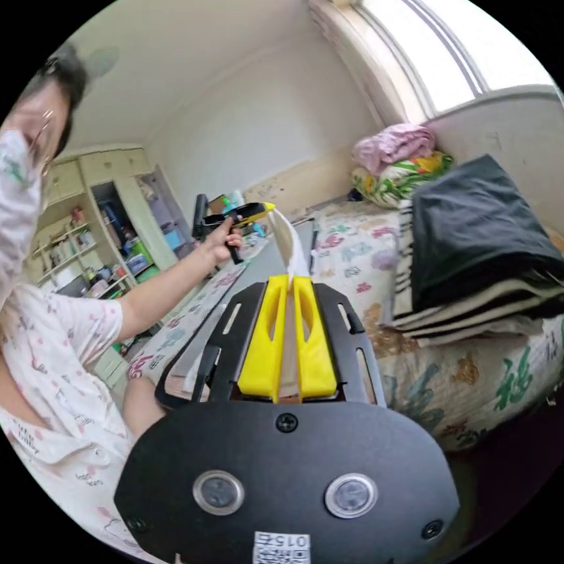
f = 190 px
[INFO] the point at (x=316, y=143) to the point at (x=126, y=229) straight line (centimeters): 367
[INFO] measured depth of the point at (x=344, y=147) (centimeters): 226
[INFO] the point at (x=126, y=229) depth (centimeters): 273
[INFO] camera-to-point at (x=316, y=143) distance (centimeters): 237
[INFO] camera-to-point at (x=198, y=130) distance (centimeters): 258
